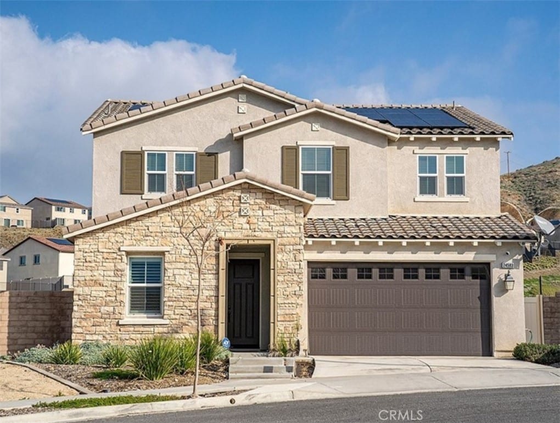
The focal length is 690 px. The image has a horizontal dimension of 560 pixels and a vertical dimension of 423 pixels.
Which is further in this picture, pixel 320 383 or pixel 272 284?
pixel 272 284

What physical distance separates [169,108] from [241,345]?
298 inches

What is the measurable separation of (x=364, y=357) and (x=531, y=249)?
1828 cm

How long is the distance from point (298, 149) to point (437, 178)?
4.38m

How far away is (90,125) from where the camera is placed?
2095cm

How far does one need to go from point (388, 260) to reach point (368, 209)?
1.98 meters

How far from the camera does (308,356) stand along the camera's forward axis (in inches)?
708

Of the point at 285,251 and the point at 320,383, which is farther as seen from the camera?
the point at 285,251

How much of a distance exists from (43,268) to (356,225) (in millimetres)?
43471

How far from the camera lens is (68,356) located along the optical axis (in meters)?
16.4

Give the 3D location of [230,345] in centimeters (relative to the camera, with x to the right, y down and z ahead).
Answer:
(-132, 355, 1830)

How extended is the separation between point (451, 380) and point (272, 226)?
19.4 feet

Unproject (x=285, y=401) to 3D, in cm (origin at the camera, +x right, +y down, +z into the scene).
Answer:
(11, 360, 1309)

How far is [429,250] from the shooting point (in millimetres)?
19234

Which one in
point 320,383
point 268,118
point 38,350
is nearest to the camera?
point 320,383

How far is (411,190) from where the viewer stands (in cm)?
2103

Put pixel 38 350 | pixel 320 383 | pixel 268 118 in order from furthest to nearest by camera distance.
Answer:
pixel 268 118, pixel 38 350, pixel 320 383

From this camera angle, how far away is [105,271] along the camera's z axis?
1780 cm

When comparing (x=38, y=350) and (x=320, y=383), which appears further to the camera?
(x=38, y=350)

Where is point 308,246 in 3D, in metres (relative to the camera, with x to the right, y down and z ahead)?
(0.80, 0.98, 19.09)

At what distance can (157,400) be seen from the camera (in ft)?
41.5

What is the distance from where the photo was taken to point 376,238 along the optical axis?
19.0 metres

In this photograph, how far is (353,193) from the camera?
20484 mm
